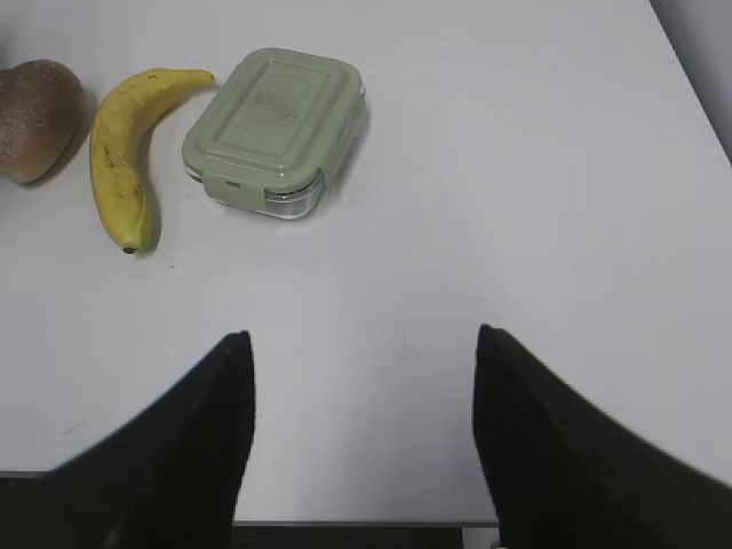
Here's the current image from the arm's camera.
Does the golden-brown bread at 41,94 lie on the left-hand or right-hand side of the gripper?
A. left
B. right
A. left
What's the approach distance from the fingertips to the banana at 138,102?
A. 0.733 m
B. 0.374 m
B. 0.374 m
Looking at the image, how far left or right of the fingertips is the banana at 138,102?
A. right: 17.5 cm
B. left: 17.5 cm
B. left: 17.5 cm
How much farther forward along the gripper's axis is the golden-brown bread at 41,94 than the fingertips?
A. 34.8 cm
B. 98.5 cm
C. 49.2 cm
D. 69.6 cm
A. 34.8 cm
